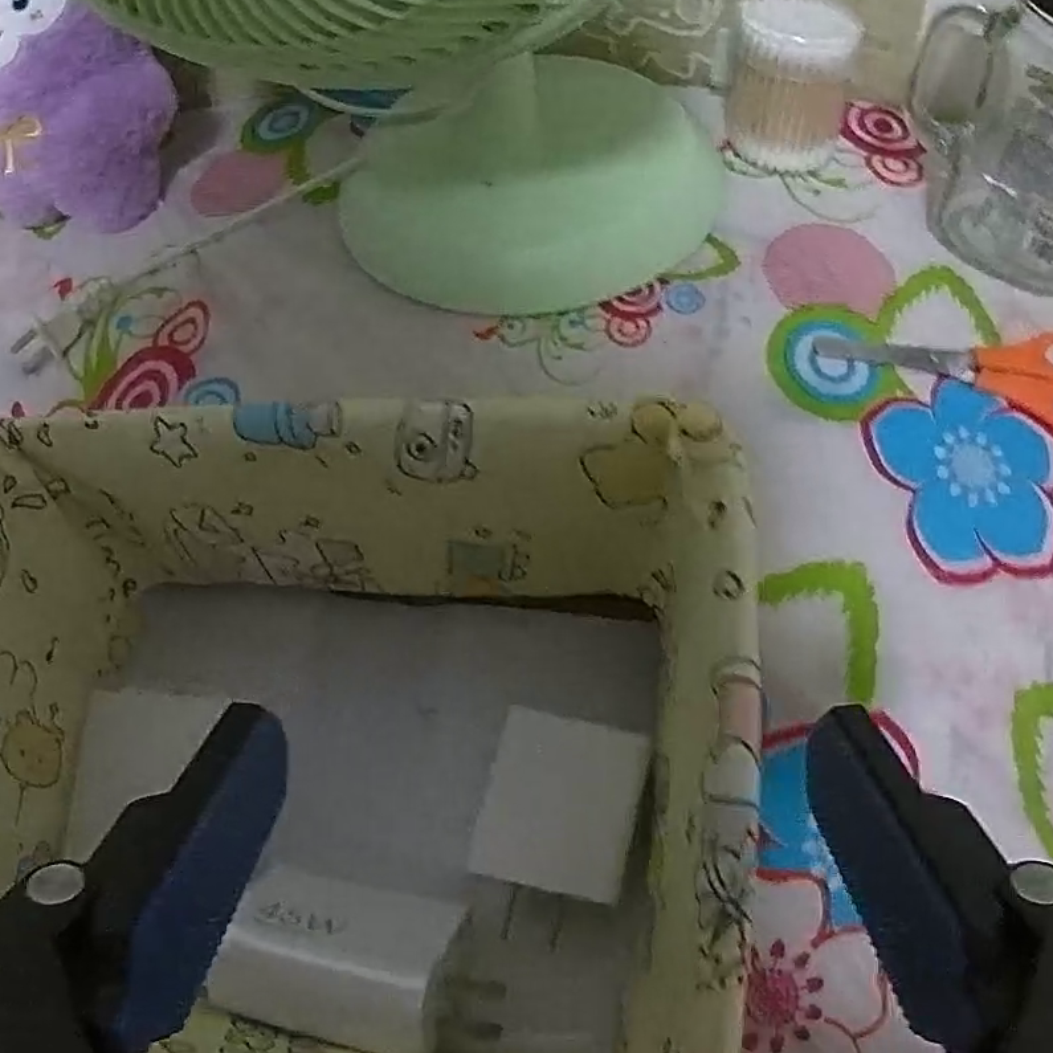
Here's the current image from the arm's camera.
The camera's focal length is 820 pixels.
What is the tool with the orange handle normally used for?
Cutting materials such as paper

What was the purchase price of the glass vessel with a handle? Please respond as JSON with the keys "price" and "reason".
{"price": null, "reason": "The purchase price cannot be determined from the photo."}

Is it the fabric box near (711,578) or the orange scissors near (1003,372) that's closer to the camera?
The fabric box.

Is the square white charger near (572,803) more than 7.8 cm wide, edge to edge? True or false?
False.

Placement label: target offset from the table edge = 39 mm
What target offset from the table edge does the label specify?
39 mm

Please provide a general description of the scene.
A table is covered with a white cloth bearing colourful floral and circular patterns. An open yellow box with cartoon designs holds several white items, and a green fan, a purple plush item, scissors and a glass vessel are arranged around it. The two dark jaws of a gripper are visible at the lower edges.

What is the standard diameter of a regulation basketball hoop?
18 inches (about 46 cm)

